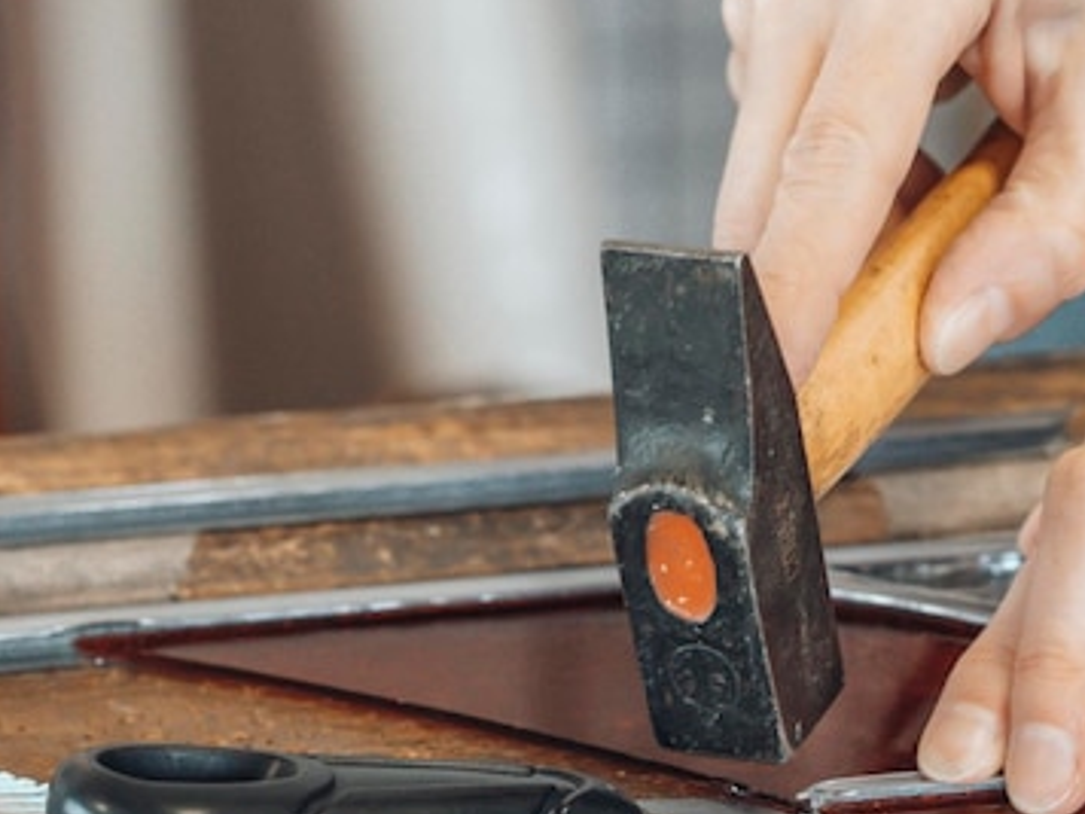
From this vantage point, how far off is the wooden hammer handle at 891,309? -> I'd estimate 0.712 metres.
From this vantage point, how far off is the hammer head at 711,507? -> I'd estimate 0.625 metres.
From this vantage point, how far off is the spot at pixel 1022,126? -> I'd estimate 0.780 metres.
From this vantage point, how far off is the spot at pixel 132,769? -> I'd estimate 0.637 metres.
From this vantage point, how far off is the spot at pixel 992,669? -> I'd estimate 0.704 metres.
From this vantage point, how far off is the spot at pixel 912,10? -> I'd estimate 0.734 metres.
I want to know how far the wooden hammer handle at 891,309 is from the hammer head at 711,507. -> roughly 0.100 metres
